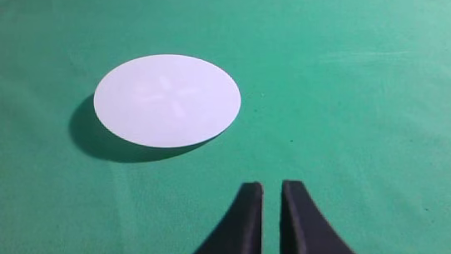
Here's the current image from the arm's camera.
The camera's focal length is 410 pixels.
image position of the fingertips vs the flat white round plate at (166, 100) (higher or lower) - lower
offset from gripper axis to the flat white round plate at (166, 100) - 8.6 centimetres to the left and 4.5 centimetres down
